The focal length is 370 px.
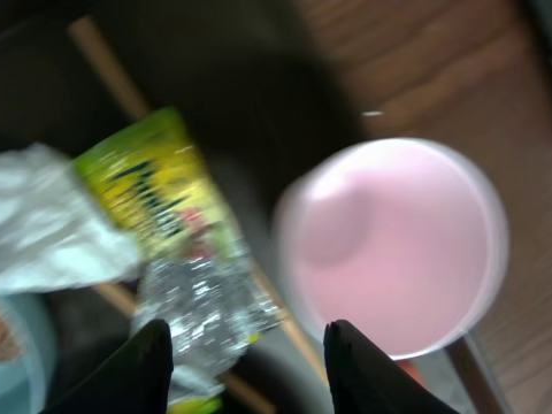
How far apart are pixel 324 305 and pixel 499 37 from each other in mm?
197

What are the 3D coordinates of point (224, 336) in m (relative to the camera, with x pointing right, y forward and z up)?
(-0.026, 0.189, -0.066)

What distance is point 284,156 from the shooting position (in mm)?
206

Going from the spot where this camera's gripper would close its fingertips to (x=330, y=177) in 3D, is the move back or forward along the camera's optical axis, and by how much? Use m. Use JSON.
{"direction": "forward", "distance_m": 0.031}

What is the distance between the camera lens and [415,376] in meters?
0.21

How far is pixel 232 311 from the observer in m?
0.19

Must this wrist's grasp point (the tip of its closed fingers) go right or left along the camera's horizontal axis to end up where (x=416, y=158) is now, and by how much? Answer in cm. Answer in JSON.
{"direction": "right", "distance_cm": 5.5}

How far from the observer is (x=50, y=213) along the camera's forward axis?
0.16 metres

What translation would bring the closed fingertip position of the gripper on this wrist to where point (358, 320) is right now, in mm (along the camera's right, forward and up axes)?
(37, 40, -6)

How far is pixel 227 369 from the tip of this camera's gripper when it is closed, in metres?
0.13

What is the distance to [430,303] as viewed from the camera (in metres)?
0.14

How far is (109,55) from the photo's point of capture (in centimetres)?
18.5

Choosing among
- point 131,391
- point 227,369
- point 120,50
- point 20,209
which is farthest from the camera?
point 227,369

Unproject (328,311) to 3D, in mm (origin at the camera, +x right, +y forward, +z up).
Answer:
(18, 131, -36)

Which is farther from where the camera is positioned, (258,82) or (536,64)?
(536,64)

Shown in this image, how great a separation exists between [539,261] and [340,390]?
0.22 metres

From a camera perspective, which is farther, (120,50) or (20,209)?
(120,50)

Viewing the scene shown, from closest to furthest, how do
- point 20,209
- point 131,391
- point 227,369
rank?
1. point 131,391
2. point 20,209
3. point 227,369

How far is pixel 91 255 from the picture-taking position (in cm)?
16.5

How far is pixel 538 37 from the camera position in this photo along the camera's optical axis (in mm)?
228

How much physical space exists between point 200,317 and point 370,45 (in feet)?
0.57

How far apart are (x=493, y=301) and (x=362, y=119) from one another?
0.14 m

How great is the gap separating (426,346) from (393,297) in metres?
0.02

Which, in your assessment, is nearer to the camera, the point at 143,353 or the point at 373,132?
the point at 143,353

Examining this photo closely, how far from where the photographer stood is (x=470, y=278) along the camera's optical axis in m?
0.14

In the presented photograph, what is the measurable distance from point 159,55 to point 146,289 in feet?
0.39

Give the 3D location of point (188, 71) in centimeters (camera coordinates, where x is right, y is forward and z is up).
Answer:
(-4.6, 19.3, 7.1)
